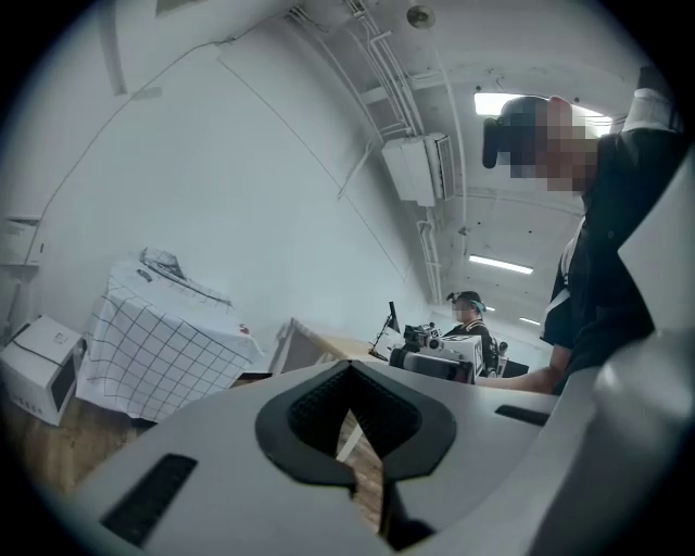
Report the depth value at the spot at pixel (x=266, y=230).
1.213 m
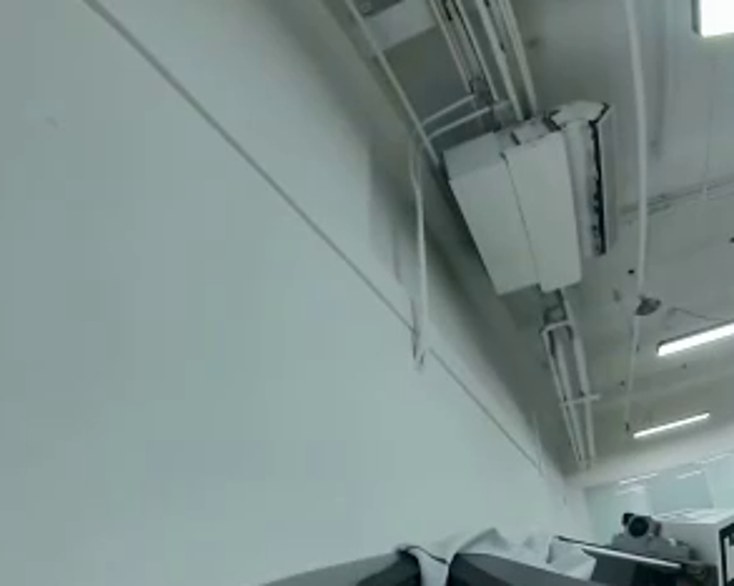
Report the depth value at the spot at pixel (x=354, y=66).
1.517 m
